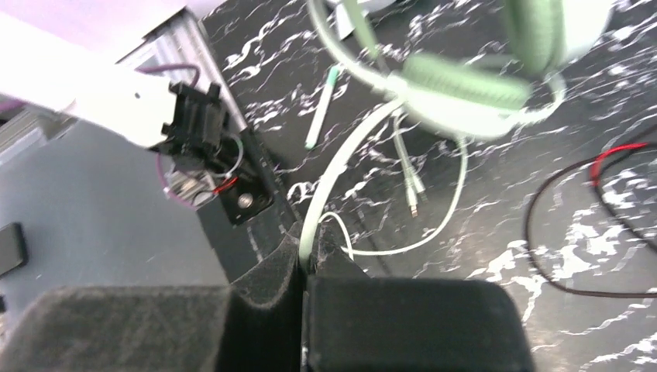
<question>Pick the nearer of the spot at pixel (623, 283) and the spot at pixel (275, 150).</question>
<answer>the spot at pixel (623, 283)</answer>
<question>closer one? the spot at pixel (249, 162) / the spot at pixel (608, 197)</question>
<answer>the spot at pixel (608, 197)</answer>
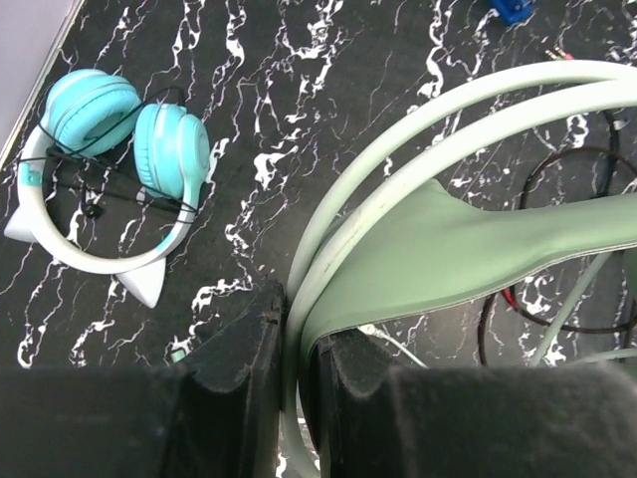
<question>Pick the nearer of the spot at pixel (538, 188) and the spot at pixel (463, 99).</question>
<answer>the spot at pixel (463, 99)</answer>
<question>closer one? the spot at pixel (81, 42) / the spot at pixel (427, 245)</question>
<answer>the spot at pixel (427, 245)</answer>
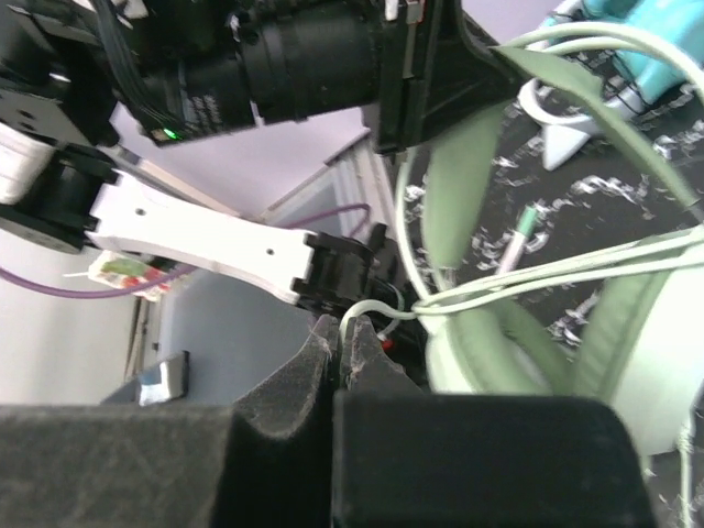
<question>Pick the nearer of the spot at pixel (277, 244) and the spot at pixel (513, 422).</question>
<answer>the spot at pixel (513, 422)</answer>
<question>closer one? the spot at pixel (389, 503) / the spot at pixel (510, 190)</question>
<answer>the spot at pixel (389, 503)</answer>
